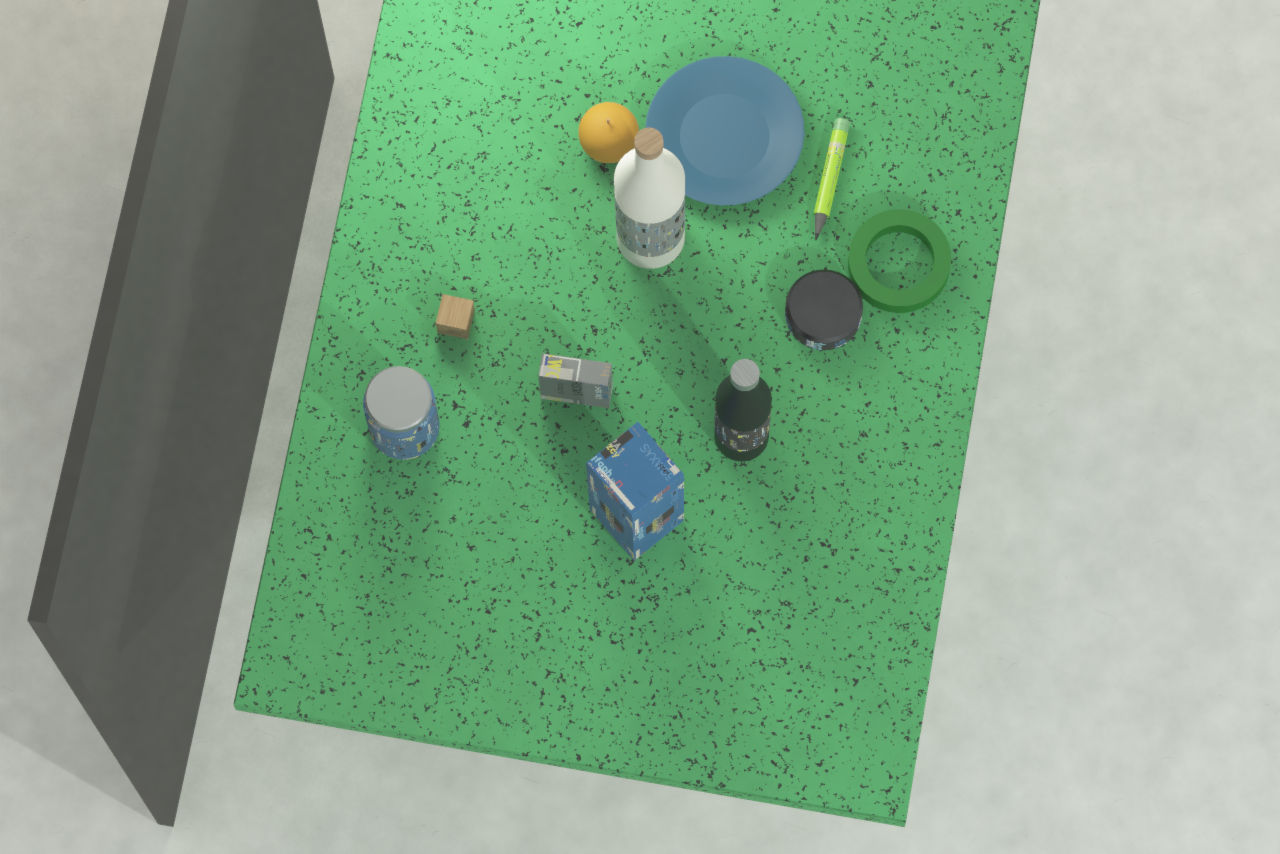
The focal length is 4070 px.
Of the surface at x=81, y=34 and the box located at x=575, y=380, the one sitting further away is the surface at x=81, y=34.
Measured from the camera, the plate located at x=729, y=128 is 4.55 m away.
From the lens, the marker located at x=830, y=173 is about 4.52 m away.
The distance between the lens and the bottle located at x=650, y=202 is 4.32 m.
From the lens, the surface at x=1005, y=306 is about 5.32 m away.
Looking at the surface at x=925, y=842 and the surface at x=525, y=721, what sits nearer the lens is the surface at x=525, y=721.
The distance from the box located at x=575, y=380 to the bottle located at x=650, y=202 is 0.22 m.
